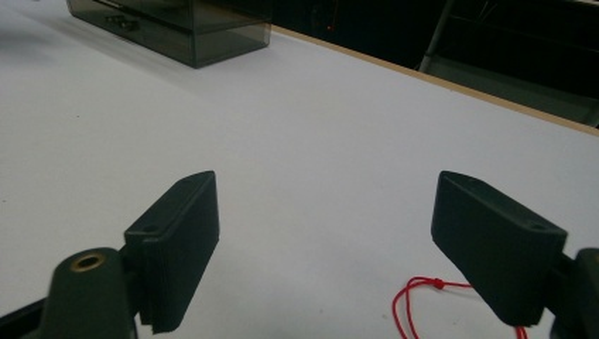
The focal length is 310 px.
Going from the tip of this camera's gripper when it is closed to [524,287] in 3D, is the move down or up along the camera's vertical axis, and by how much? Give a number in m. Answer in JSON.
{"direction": "down", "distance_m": 0.019}

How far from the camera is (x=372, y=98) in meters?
0.34

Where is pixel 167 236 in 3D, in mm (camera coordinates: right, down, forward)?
(-27, 14, 62)

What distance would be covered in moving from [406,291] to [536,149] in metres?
0.25

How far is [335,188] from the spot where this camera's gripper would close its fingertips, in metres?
0.10

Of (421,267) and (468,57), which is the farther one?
(468,57)

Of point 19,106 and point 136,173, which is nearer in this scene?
point 136,173

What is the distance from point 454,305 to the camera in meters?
0.15

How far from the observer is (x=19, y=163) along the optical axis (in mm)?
180

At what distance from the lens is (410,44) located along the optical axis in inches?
64.94

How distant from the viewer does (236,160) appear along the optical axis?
0.21 metres

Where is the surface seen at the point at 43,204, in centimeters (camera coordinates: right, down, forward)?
(-13.4, 1.8, 15.9)

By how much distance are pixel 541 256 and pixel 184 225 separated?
0.08m

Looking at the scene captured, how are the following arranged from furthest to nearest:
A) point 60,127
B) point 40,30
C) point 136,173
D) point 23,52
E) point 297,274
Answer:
point 40,30
point 23,52
point 60,127
point 136,173
point 297,274

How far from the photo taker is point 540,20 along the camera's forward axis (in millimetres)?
1300

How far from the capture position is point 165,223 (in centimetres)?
6.5

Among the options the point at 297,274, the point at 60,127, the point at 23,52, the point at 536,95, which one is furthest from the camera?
the point at 536,95

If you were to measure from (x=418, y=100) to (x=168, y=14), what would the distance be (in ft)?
0.94

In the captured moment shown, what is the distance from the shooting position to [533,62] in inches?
54.10

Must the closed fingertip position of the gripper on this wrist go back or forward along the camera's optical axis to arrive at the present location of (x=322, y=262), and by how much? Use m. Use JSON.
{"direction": "forward", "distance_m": 0.045}

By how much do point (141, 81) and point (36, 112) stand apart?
8.9 centimetres

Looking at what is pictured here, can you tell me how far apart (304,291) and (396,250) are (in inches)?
2.36

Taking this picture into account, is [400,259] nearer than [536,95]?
Yes

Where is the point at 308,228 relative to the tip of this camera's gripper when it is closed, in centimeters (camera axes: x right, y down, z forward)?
(-0.3, 2.7, 6.2)

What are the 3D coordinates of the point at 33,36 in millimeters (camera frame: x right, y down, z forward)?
(-292, -147, 335)

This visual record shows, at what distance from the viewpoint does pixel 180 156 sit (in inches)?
8.20

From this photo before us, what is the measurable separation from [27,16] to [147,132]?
1.067 feet
